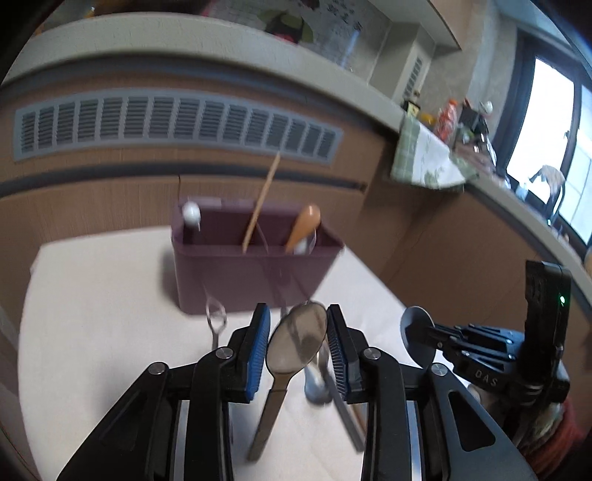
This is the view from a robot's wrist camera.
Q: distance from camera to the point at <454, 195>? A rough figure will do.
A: 68 cm
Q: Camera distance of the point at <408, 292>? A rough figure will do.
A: 88 cm
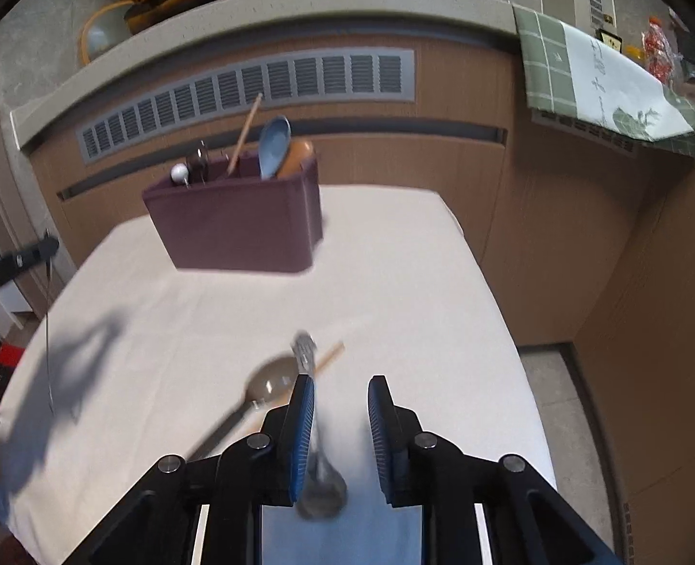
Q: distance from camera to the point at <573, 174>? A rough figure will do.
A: 39 cm
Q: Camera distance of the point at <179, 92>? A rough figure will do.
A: 33 cm
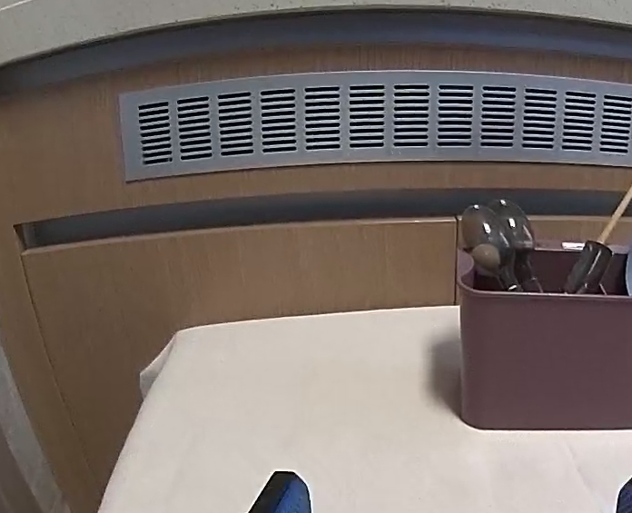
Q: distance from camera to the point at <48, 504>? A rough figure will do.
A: 59 cm
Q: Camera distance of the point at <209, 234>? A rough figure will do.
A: 51 cm
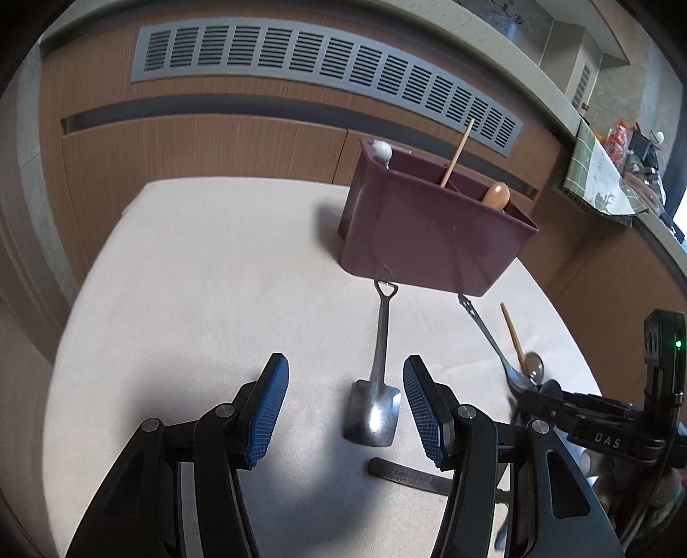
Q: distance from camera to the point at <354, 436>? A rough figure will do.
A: 14 cm
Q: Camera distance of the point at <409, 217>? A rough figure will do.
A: 20 cm
